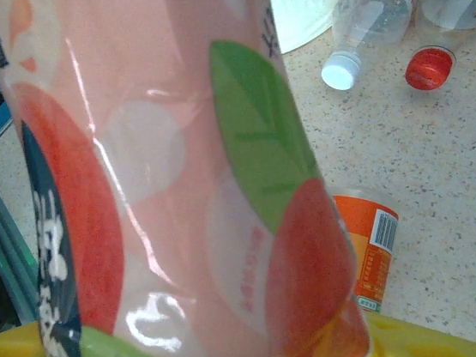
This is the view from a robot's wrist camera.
Q: Compute the lateral displacement of the pink-labelled bottle at pixel (195, 208) from the center of the fingertips.
A: Left: 4 mm
Q: Checking: how far is the pink-labelled bottle at pixel (195, 208) from my camera right now?
A: 48 mm
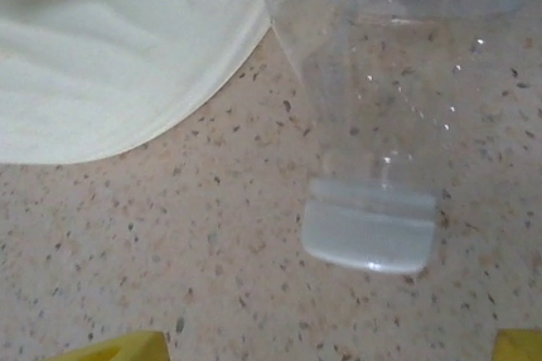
Q: Compute the lateral displacement of the cap from the center of the fingertips.
A: Right: 9 mm
Q: Checking: how far is the cap from my camera right now?
A: 110 mm
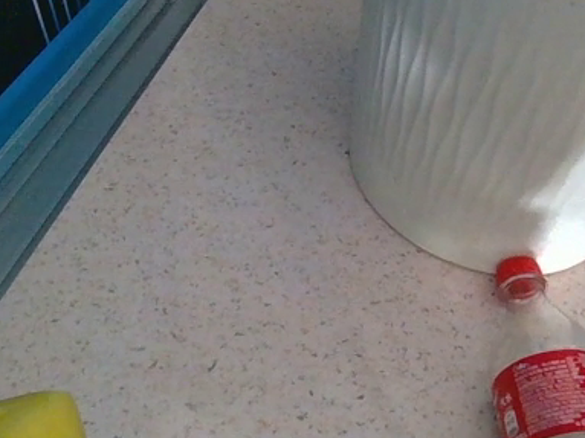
Q: Compute the lateral displacement of the red-labelled bottle at pixel (550, 402) from the center of the fingertips.
A: Right: 88 mm
Q: Checking: how far is the red-labelled bottle at pixel (550, 402) from my camera right now?
A: 296 mm
